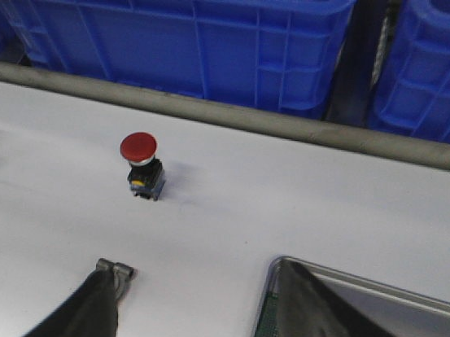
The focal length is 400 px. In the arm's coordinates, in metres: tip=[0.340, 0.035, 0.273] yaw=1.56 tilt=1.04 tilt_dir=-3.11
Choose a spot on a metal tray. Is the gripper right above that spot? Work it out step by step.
Metal tray: at (420, 319)
Going straight down, the gripper lands: below the picture
Offset right in the picture ≈ 0.178 m
Offset up in the picture ≈ 0.082 m
Picture right, in the arm's axes = (cos(yaw), sin(yaw)) = (cos(1.56), sin(1.56)) = (0.011, 1.000)
Picture up, in the arm's axes = (-sin(yaw), cos(yaw)) = (-1.000, 0.011)
Move = offset right × picture right + offset up × picture up = 0.178 × (0.011, 1.000) + 0.082 × (-1.000, 0.011) = (-0.080, 0.179) m
Target = tip + move = (0.340, 0.035) + (-0.080, 0.179) = (0.260, 0.214) m
Distance to move = √((-0.080)² + 0.179²) = 0.196 m
Lined up (within 0.02 m)? 0.196 ≥ 0.02, so no
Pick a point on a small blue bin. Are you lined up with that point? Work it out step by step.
Small blue bin: at (264, 54)
Going straight down, the gripper lands: below the picture
Offset right in the picture ≈ 0.065 m
Offset up in the picture ≈ 0.312 m
Picture right, in the arm's axes = (cos(yaw), sin(yaw)) = (cos(1.56), sin(1.56)) = (0.011, 1.000)
Picture up, in the arm's axes = (-sin(yaw), cos(yaw)) = (-1.000, 0.011)
Move = offset right × picture right + offset up × picture up = 0.065 × (0.011, 1.000) + 0.312 × (-1.000, 0.011) = (-0.311, 0.068) m
Target = tip + move = (0.340, 0.035) + (-0.311, 0.068) = (0.029, 0.103) m
Distance to move = √((-0.311)² + 0.068²) = 0.318 m
Lined up (within 0.02 m)? 0.318 ≥ 0.02, so no
